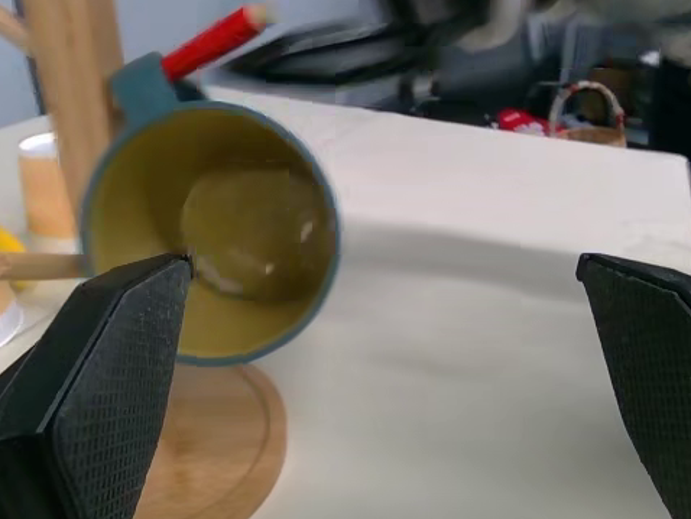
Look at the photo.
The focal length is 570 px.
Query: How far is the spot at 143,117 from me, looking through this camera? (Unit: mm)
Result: 196
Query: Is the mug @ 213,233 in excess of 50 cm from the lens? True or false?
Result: false
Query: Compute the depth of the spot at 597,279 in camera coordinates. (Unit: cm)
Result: 9.5
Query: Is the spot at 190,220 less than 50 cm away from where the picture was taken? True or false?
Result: true
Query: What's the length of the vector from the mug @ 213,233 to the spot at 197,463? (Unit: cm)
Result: 10.6
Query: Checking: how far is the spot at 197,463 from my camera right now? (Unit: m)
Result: 0.257
